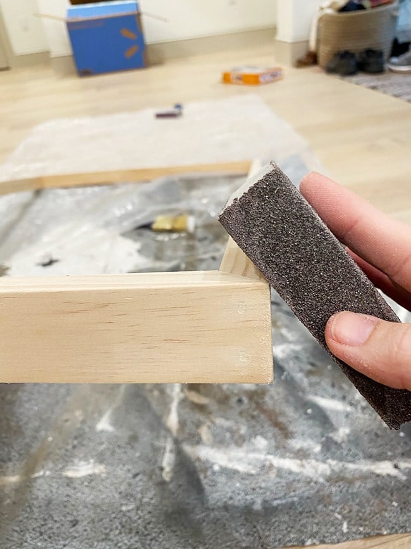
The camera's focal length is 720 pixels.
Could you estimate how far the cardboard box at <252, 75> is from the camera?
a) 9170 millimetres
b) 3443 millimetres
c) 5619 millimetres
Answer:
b) 3443 millimetres
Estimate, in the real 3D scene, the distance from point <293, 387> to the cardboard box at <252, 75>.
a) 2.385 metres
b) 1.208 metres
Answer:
a) 2.385 metres
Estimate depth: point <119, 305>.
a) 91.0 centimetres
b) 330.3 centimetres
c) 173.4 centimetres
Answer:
a) 91.0 centimetres
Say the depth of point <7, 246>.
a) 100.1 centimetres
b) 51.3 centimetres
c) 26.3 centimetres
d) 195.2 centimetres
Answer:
d) 195.2 centimetres
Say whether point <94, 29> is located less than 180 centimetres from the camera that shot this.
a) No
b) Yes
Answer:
a) No
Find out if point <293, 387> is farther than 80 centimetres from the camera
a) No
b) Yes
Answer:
b) Yes
